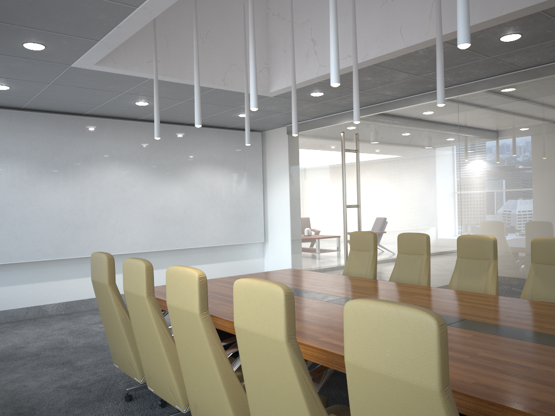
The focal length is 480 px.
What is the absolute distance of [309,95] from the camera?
24.7 ft

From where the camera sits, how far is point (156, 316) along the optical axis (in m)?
3.49

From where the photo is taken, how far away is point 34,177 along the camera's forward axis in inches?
314

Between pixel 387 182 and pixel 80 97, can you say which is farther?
pixel 387 182

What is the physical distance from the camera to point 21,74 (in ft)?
19.6

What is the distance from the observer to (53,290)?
8.31m

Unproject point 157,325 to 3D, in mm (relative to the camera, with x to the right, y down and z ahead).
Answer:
(-867, 855, 3486)

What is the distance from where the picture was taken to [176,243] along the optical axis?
955cm

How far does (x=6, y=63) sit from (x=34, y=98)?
5.87 feet

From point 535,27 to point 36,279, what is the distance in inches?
317

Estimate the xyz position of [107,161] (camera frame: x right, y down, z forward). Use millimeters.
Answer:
(-3081, -840, 8714)

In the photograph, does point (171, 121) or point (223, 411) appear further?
point (171, 121)

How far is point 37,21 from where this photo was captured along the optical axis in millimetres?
4342

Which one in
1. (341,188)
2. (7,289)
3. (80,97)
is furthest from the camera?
(341,188)

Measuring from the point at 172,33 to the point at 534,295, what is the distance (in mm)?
5221

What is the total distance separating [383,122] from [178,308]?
6164mm

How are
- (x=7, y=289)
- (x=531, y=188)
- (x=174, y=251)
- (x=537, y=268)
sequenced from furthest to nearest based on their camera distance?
1. (x=174, y=251)
2. (x=7, y=289)
3. (x=531, y=188)
4. (x=537, y=268)

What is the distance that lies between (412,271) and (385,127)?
3334 mm

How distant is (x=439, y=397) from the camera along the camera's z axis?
1596 mm

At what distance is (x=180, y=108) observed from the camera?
27.0 feet

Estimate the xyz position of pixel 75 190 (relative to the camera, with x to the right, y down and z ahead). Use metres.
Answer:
(-3.52, -0.30, 8.35)

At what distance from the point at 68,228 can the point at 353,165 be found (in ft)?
16.9

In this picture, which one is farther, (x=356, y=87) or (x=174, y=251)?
(x=174, y=251)
